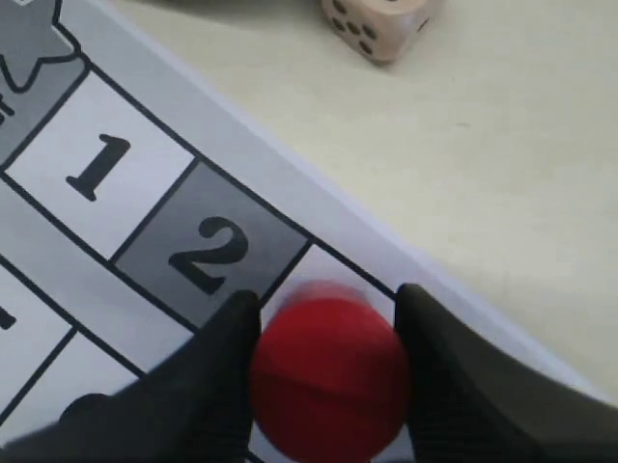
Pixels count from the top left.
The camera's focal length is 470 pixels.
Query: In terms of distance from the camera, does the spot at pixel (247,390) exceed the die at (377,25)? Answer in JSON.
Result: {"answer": false}
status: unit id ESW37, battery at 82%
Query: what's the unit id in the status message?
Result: the unit id is ESW37.
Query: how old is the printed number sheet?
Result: i can't tell its age from a photo.
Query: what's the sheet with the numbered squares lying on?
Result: a pale, cream-coloured surface
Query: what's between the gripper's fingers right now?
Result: a round red object
